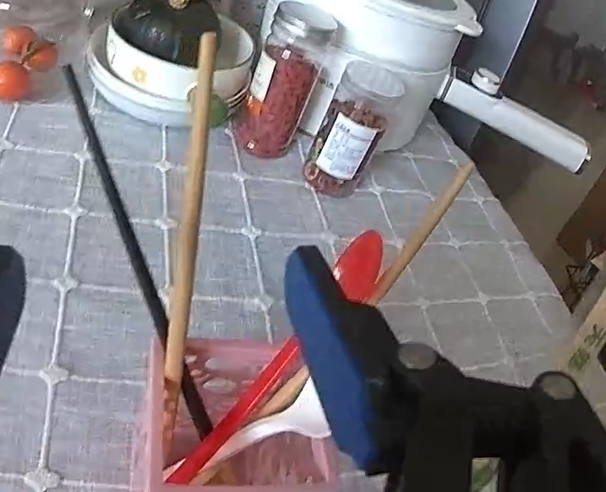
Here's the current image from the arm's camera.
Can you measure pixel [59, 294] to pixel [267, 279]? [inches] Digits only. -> 6.1
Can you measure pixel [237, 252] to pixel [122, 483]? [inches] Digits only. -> 8.1
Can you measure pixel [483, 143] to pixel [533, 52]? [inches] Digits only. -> 6.4
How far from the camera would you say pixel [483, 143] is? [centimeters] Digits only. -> 79.6
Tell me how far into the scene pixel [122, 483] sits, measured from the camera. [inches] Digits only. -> 10.1
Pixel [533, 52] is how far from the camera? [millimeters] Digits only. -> 705
